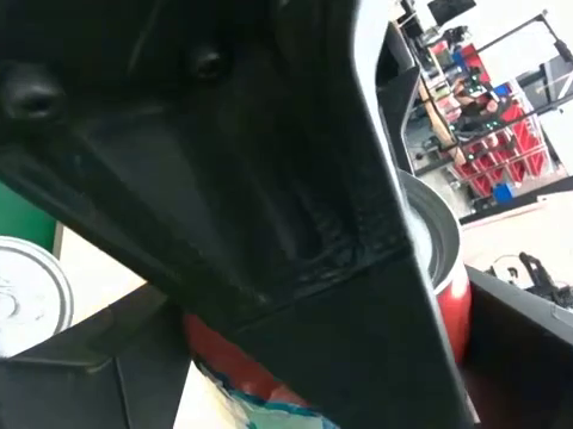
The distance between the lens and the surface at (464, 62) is 3.2 m.
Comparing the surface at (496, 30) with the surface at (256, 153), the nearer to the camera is the surface at (256, 153).
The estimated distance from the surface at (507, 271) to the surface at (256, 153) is 3.0 m.
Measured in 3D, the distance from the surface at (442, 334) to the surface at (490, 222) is 4.4 m.
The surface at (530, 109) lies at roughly 3.4 m from the camera.
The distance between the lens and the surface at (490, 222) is 3.9 m.
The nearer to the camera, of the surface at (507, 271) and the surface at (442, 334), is the surface at (442, 334).
